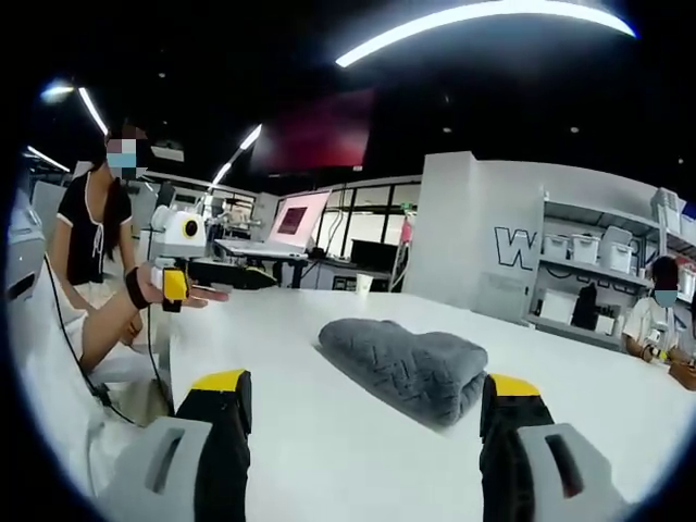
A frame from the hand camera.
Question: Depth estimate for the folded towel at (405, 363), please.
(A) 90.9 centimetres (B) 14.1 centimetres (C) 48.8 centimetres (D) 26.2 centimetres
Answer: D

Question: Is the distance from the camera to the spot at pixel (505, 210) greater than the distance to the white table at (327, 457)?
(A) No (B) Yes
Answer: B

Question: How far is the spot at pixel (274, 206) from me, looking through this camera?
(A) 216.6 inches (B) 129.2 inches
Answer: A

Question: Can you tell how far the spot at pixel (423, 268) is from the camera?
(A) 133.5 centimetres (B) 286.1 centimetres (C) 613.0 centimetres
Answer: B

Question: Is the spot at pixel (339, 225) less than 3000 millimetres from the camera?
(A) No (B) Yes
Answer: A

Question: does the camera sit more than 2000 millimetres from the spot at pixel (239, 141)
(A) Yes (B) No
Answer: A

